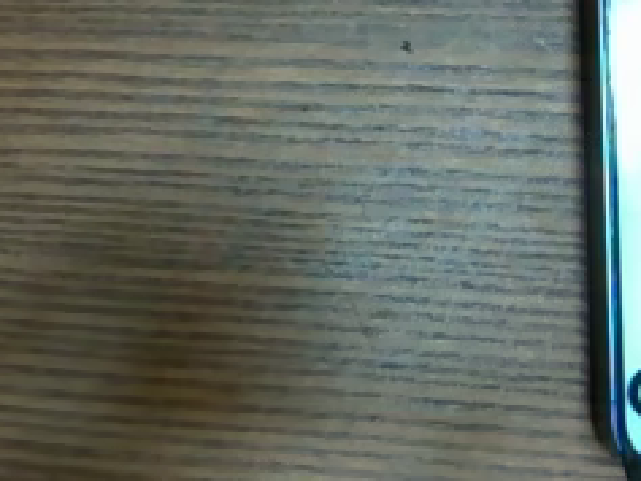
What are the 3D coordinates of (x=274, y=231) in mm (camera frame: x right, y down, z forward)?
(-9, -2, 156)

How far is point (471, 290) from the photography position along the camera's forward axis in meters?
0.16

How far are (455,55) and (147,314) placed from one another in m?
0.07

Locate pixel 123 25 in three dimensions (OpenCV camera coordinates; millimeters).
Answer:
(-36, -39, 156)

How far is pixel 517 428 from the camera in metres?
0.16

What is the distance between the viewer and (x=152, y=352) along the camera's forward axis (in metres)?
0.15

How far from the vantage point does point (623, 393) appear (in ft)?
0.51

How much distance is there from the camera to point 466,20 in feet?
0.53

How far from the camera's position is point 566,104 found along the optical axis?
6.35 inches

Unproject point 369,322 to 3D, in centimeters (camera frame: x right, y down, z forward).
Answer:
(0.8, 1.4, 15.6)

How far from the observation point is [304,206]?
0.515 feet

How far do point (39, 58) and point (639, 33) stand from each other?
0.339 feet

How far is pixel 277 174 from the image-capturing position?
0.515 feet

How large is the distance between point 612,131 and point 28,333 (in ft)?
0.35

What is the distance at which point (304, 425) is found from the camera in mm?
155

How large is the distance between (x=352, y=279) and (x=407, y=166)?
0.02m
